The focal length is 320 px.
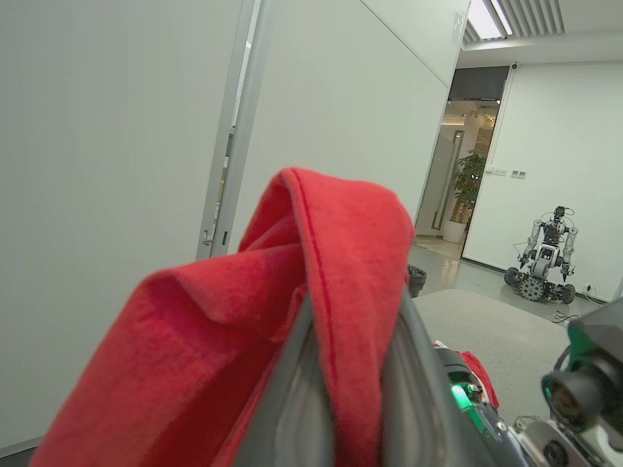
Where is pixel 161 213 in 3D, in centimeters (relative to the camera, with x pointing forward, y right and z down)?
(70.9, -31.4, -4.4)

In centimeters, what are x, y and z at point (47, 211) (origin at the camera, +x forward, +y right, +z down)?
(57.7, -44.8, -3.7)

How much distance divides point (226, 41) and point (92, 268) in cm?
53.7

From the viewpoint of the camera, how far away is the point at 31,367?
24.40 inches

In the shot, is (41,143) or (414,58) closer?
(41,143)

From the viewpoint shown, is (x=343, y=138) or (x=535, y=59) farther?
(x=535, y=59)

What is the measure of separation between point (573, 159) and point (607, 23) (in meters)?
1.31

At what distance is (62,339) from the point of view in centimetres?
64.4

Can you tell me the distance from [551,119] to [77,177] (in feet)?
14.03

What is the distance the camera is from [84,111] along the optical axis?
569 millimetres

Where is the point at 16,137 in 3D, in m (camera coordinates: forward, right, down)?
(0.520, -0.458, -0.150)

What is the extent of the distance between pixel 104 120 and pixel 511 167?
162.11 inches

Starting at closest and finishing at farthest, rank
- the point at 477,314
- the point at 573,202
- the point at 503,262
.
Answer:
the point at 477,314, the point at 573,202, the point at 503,262

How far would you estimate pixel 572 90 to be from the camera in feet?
10.16

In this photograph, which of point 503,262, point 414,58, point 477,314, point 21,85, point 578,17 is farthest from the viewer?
point 503,262

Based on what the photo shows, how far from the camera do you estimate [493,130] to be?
3.81 metres

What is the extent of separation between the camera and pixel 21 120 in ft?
1.70

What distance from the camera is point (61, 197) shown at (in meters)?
0.58

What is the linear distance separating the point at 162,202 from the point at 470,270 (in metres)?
3.61

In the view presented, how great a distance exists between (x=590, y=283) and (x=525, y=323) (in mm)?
2996

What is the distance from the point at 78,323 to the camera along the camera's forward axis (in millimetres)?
656

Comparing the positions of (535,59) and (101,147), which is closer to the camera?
(101,147)

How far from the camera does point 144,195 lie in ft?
2.21
